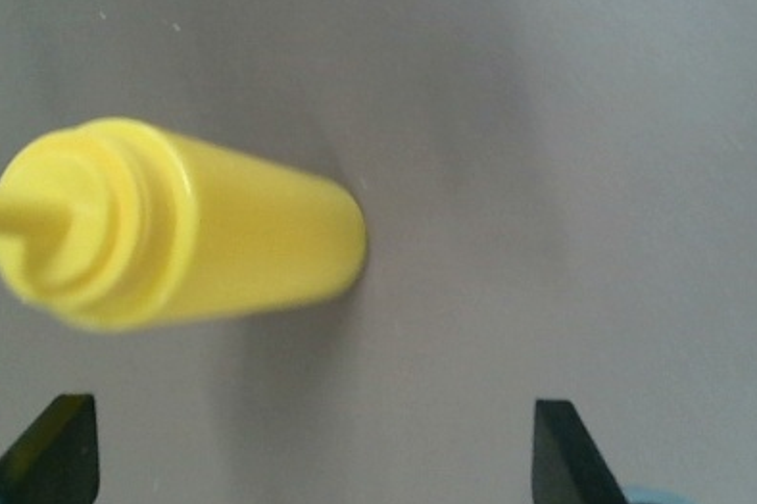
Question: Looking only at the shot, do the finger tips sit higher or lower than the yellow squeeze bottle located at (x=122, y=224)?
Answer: lower

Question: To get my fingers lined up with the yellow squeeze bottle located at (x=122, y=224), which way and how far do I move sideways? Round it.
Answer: left by 4 cm

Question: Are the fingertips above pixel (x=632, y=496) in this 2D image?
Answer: yes

